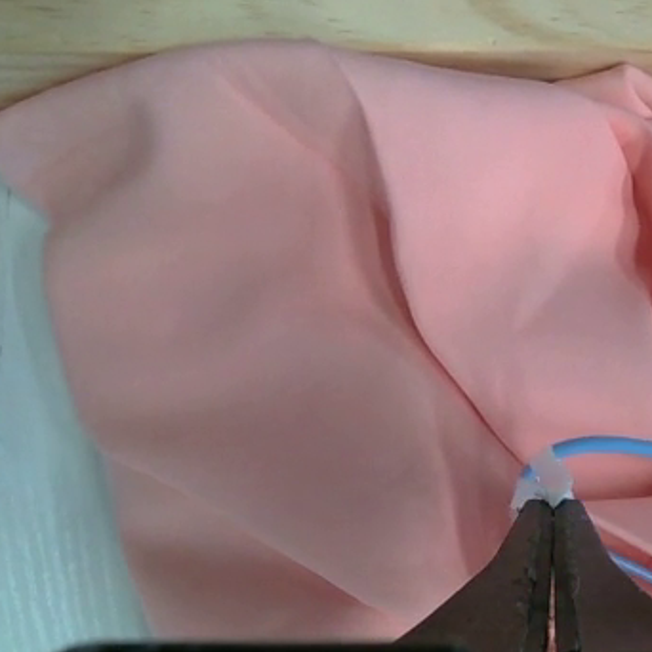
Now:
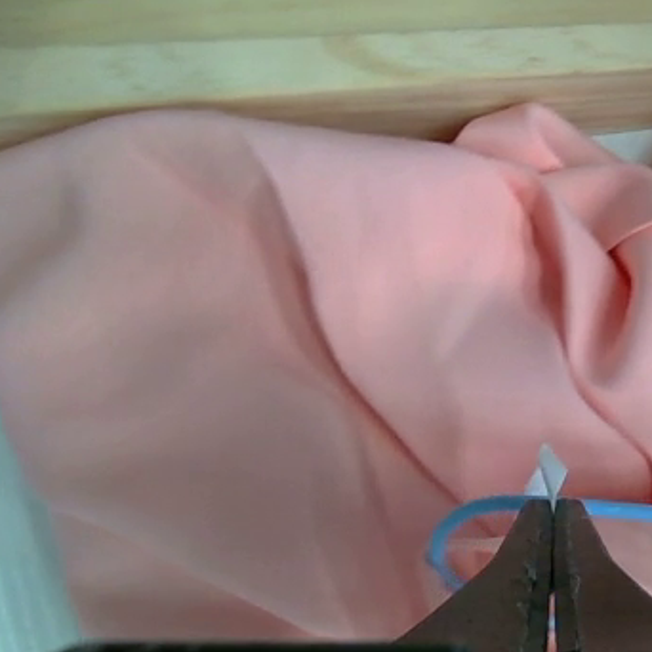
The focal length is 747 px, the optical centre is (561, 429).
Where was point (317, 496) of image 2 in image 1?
[385, 457]
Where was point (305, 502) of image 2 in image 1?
[373, 462]
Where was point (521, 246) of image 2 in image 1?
[620, 202]
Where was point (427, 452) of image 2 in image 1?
[503, 420]
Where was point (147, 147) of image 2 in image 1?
[233, 74]
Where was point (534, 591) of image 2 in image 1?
on the gripper
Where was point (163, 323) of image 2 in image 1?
[238, 263]
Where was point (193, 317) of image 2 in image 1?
[269, 259]
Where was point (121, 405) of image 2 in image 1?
[191, 346]
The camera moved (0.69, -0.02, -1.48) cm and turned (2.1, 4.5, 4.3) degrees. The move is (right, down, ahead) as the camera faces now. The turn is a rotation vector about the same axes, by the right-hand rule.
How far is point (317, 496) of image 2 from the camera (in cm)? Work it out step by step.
Same point in image 1: (385, 457)
Lens distortion: small
Corrected for the turn = (385, 457) rotated by (-2.1, -4.5, -4.3) degrees = (325, 501)
Parallax in x = 325 - 317 = 8 px, too small to triangulate
Estimated depth: about 19.9 cm
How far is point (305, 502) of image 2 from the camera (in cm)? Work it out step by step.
Same point in image 1: (373, 462)
Lens distortion: small
Corrected for the turn = (373, 462) rotated by (-2.1, -4.5, -4.3) degrees = (313, 507)
Parallax in x = 313 - 305 = 8 px, too small to triangulate
Estimated depth: about 19.8 cm
